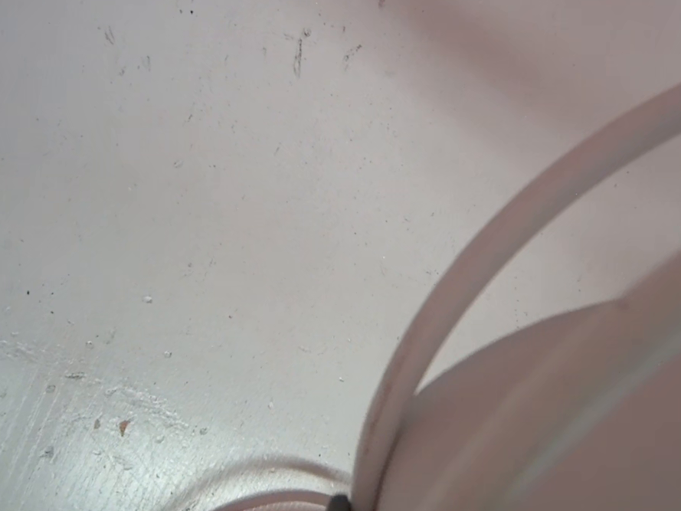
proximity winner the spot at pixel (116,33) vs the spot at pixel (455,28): spot at pixel (116,33)
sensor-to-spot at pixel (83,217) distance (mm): 247
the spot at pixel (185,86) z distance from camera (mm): 248
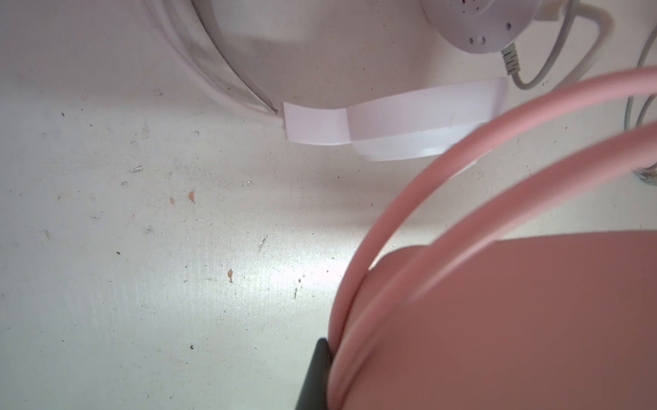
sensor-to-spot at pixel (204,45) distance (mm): 166
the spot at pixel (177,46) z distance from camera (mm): 161
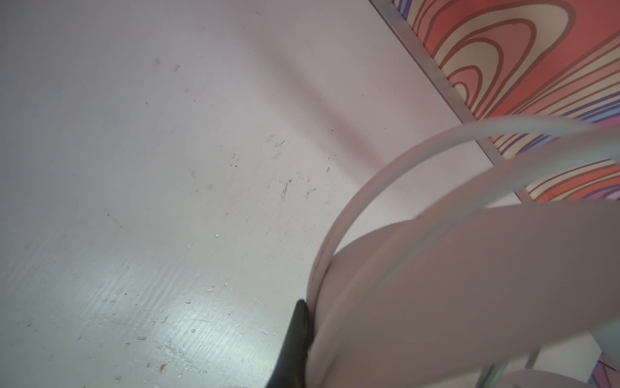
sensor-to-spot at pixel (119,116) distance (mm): 179
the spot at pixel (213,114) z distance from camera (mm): 200
